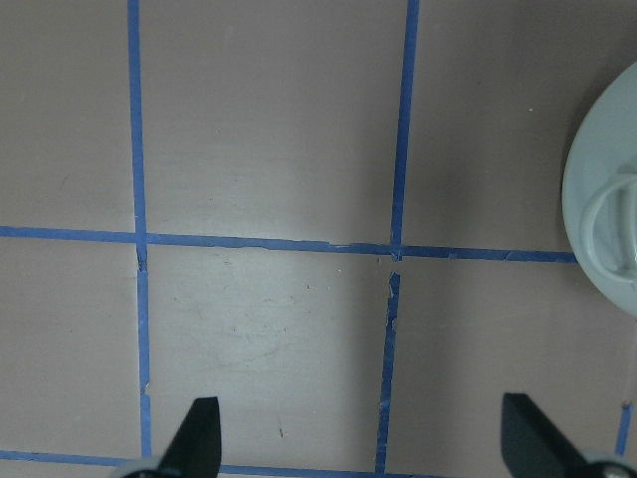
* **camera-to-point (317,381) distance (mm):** 455
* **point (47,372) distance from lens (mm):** 460
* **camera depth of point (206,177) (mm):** 421
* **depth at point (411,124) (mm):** 409
